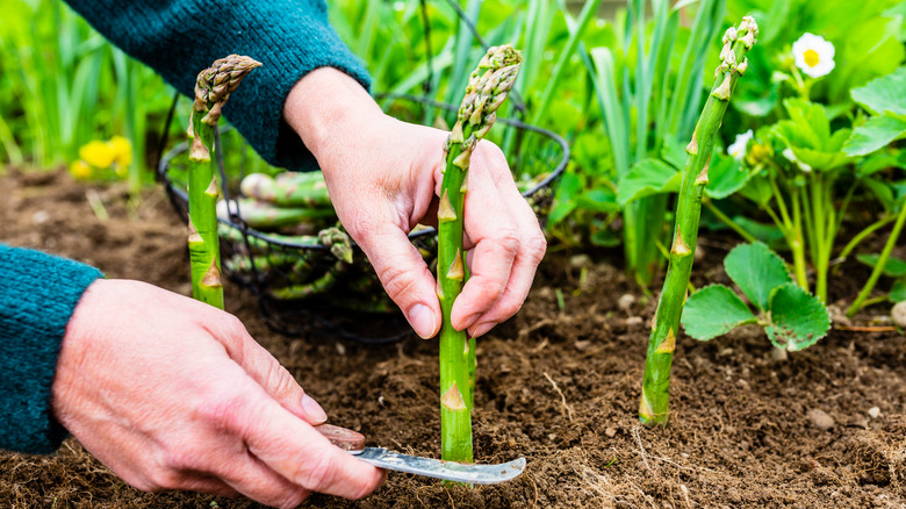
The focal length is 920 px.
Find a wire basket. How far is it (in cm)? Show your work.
Pixel: (317, 263)
Endpoints: (223, 263), (551, 193)
Size in pixels = √((551 − 223)² + (263 − 193)²) = 335 px
True size ≈ 23.3 cm
Depth = focal length × true size ÷ size in pixels = 920 × 23.3 ÷ 335 = 64.0 cm
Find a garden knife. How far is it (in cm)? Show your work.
Pixel: (417, 461)
Endpoints: (315, 427), (515, 478)
Size in pixels = √((515 − 315)² + (478 − 427)²) = 206 px
True size ≈ 9.3 cm
Depth = focal length × true size ÷ size in pixels = 920 × 9.3 ÷ 206 = 41.5 cm
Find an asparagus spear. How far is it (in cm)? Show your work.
Pixel: (451, 244)
Endpoints: (444, 457), (489, 49)
Size in pixels = √((489 − 444)² + (457 − 49)²) = 410 px
True size ≈ 18.6 cm
Depth = focal length × true size ÷ size in pixels = 920 × 18.6 ÷ 410 = 41.7 cm
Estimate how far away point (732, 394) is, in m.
0.54
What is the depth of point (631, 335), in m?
0.60
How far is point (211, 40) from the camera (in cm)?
55.3
